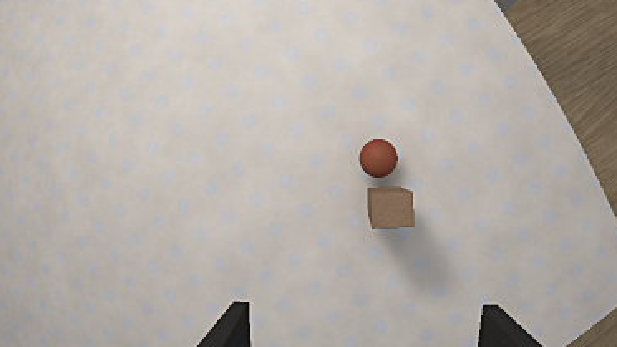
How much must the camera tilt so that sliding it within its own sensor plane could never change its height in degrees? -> 6
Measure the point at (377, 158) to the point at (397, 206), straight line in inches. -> 3
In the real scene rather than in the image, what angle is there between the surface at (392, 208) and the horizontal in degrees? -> 0
